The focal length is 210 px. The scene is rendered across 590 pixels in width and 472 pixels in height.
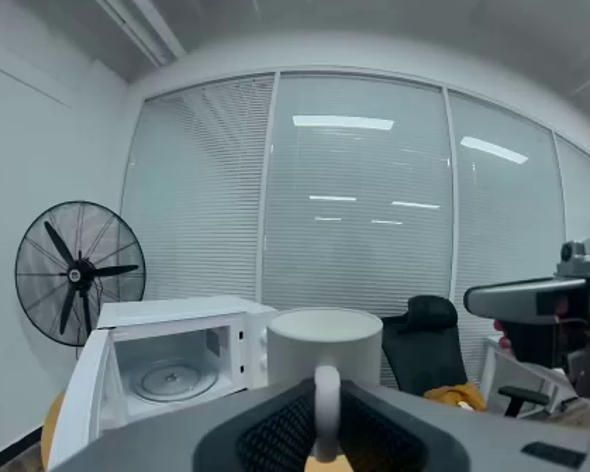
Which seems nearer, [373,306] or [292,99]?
[373,306]

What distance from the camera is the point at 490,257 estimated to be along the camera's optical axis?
37.29 inches

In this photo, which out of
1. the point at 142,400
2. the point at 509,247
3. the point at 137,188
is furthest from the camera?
the point at 137,188

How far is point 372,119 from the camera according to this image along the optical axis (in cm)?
117.6

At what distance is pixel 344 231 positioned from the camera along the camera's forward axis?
3.622 ft

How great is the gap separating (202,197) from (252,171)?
0.337 m

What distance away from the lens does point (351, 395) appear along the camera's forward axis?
0.262ft

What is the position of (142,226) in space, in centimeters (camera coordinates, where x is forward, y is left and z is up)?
(129.5, 100.0, 9.9)

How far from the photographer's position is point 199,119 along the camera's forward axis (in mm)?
1349

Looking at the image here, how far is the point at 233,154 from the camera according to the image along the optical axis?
1264mm

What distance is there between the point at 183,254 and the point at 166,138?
2.703 feet

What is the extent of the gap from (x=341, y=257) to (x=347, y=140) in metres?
0.669

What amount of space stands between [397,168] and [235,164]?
0.917 meters

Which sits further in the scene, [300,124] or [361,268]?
[300,124]

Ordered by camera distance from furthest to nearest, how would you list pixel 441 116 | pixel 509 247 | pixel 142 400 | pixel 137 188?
pixel 137 188 > pixel 441 116 > pixel 509 247 > pixel 142 400

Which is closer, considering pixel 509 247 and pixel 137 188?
pixel 509 247

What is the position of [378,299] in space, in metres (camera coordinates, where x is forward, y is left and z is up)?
(1.025, -0.436, -0.326)

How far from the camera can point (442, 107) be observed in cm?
113.0

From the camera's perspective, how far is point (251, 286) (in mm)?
1129

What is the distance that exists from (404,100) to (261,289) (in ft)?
4.716

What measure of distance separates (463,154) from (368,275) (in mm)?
974

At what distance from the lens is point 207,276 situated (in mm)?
1176

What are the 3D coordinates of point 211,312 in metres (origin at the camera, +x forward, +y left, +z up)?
(0.512, 0.218, -0.188)
